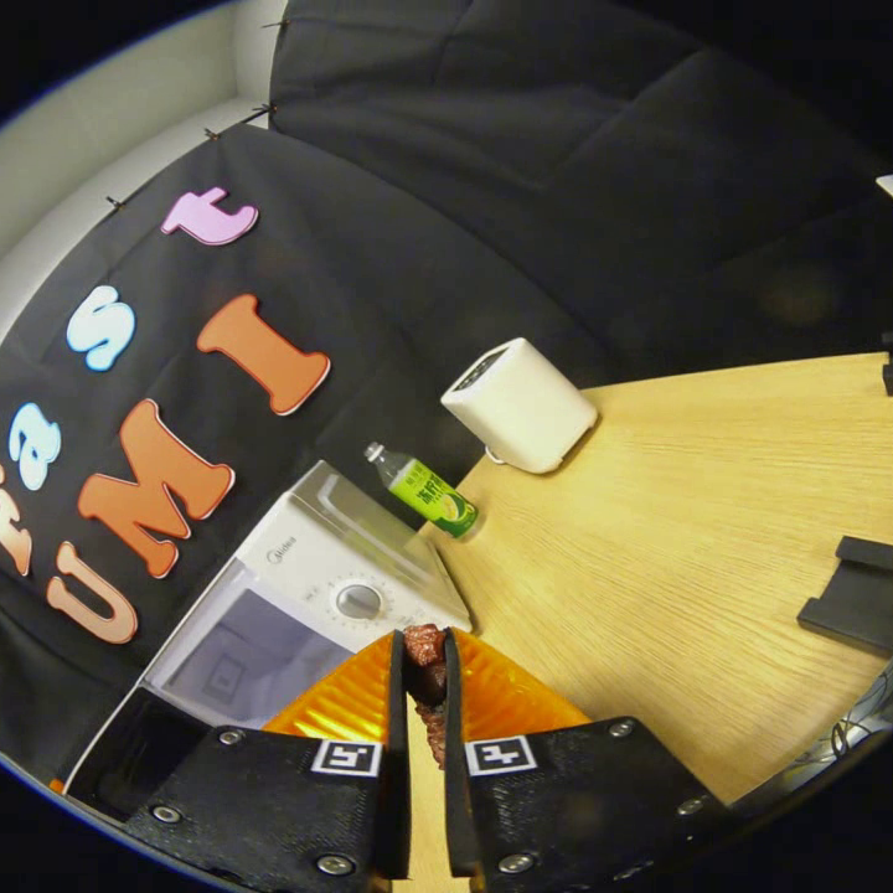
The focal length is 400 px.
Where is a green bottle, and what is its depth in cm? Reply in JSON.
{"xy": [428, 490], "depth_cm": 53.6}
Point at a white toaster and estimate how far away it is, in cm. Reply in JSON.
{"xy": [517, 406], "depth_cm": 45.3}
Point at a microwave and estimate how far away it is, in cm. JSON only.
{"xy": [329, 595], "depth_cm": 32.1}
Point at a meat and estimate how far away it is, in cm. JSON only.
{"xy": [426, 653], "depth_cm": 11.5}
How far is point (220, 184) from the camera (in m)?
0.730
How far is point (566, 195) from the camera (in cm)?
55.8
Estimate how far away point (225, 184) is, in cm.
73.5
